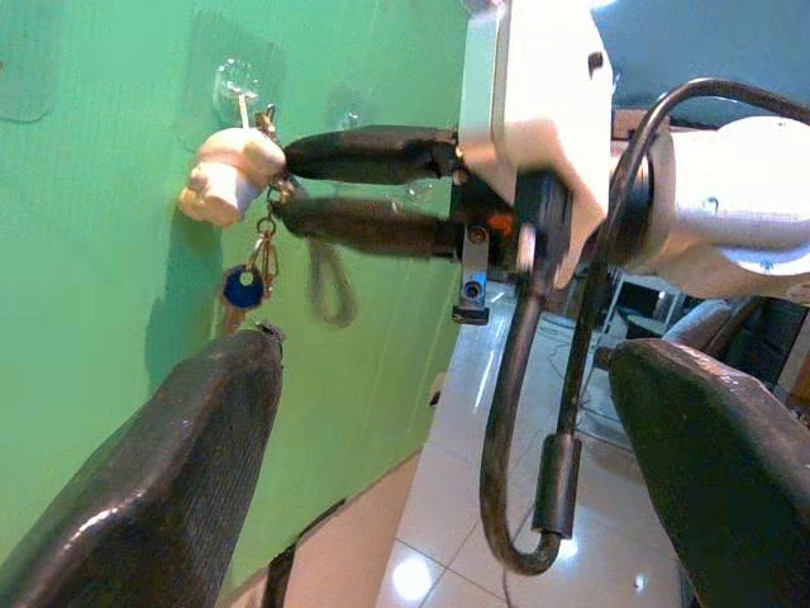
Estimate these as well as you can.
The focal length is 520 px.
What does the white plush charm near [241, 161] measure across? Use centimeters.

Maybe 2.8 cm.

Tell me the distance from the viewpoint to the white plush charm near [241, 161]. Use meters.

Around 0.199 m.

